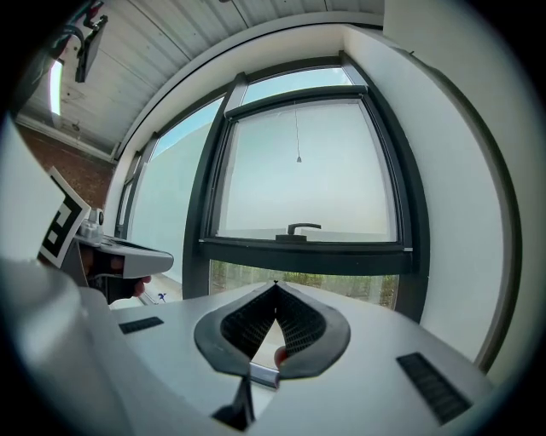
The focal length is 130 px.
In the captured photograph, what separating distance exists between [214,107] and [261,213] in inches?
46.90

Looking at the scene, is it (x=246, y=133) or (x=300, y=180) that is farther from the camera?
(x=246, y=133)

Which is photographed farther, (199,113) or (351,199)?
(199,113)

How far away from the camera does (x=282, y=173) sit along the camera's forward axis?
22.38 inches

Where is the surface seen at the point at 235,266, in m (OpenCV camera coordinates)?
(-0.186, 0.230, 0.580)

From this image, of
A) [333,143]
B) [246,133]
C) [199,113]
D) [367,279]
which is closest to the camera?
[367,279]

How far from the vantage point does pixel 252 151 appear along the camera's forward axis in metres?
0.655

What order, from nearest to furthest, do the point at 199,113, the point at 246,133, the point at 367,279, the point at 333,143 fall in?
the point at 367,279 → the point at 333,143 → the point at 246,133 → the point at 199,113

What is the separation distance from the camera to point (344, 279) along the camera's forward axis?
1.438 ft

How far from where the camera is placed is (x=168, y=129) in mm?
1250

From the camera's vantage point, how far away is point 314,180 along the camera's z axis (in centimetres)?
51.7

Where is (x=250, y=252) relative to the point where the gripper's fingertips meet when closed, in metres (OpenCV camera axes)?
(-0.086, 0.075, 0.368)

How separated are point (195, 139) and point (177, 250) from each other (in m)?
0.883

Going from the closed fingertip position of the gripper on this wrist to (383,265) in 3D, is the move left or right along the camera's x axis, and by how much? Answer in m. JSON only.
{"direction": "right", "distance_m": 0.352}

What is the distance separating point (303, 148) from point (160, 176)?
4.390 feet

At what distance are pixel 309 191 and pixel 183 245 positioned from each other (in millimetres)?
634

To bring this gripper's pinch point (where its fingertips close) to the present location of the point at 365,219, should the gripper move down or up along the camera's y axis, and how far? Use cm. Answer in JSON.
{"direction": "up", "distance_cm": 5.2}

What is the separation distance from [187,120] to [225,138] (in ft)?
3.472

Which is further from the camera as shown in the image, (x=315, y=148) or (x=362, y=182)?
(x=315, y=148)

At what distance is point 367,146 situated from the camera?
0.463 metres

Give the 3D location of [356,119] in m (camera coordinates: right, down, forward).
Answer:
(0.418, -0.513, 0.498)

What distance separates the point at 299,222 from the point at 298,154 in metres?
0.325

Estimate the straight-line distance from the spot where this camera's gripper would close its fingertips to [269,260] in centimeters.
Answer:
35.5

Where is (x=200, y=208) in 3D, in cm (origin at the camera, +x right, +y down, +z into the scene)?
(-35.7, -5.2, 57.0)

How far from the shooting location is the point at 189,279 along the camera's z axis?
50.1cm

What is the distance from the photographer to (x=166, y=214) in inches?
32.29

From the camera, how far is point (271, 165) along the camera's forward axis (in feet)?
1.957
